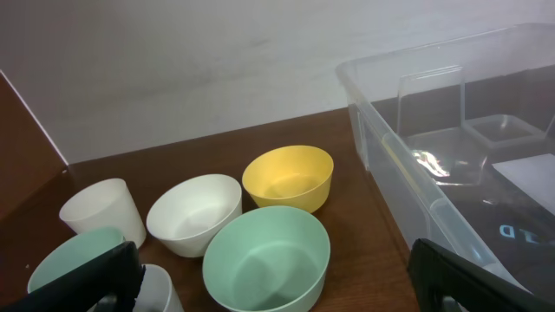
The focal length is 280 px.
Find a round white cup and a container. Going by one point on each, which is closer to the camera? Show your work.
Round white cup: at (197, 207), depth ≈ 39.3 cm
Container: at (452, 99), depth ≈ 43.3 cm
Depths: 39.3 < 43.3
Closer: round white cup
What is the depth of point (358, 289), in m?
0.258
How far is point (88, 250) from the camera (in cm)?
27.9
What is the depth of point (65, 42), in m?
0.553
